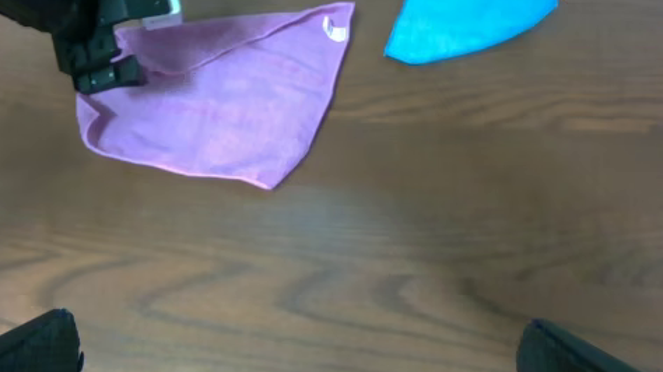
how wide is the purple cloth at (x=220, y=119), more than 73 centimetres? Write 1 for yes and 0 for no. 0
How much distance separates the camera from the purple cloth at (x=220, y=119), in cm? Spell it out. Fifty-three centimetres.
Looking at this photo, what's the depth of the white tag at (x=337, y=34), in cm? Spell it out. Fifty-eight centimetres.
